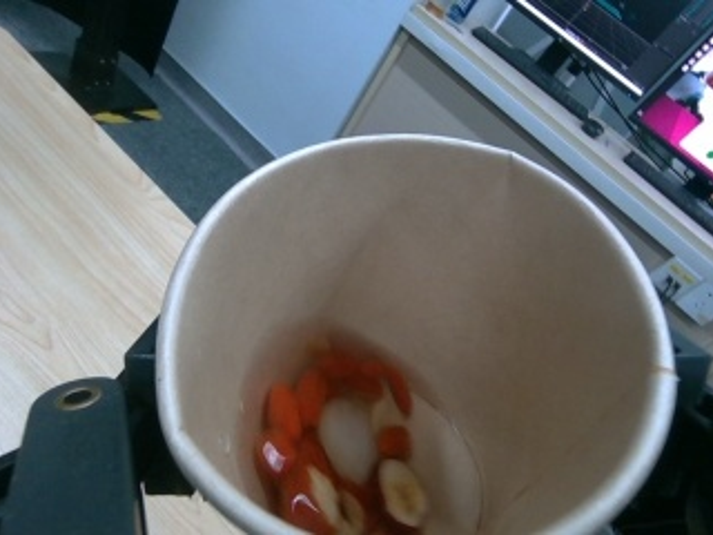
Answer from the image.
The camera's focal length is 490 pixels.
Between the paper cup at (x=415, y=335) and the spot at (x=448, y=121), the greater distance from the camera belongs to the spot at (x=448, y=121).
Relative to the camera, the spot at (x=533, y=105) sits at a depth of 4.0 feet.
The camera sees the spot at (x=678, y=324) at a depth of 4.0 feet.
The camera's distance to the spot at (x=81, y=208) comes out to 1.4 feet.
